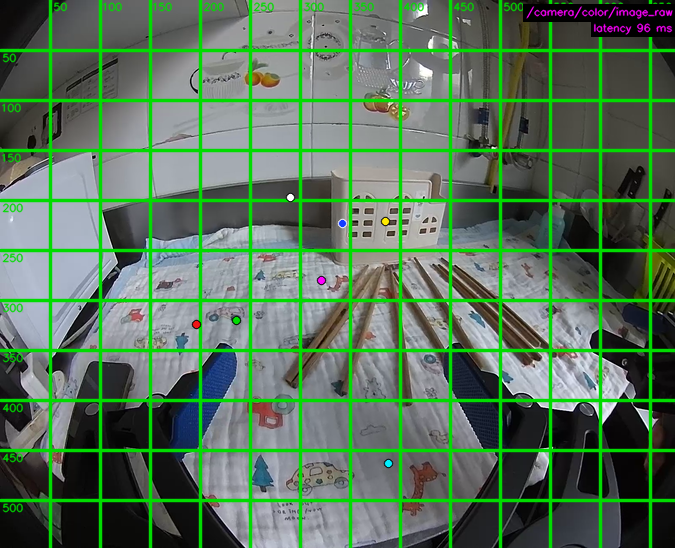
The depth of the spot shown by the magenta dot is 37.9cm.
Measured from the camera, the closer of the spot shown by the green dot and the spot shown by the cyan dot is the spot shown by the cyan dot.
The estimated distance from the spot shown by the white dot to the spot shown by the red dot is 28.8cm.
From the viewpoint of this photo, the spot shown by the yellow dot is 39.1cm away.
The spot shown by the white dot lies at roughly 47.0cm from the camera.
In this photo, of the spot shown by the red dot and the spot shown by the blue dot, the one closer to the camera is the spot shown by the red dot.
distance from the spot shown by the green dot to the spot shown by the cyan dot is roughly 23.5cm
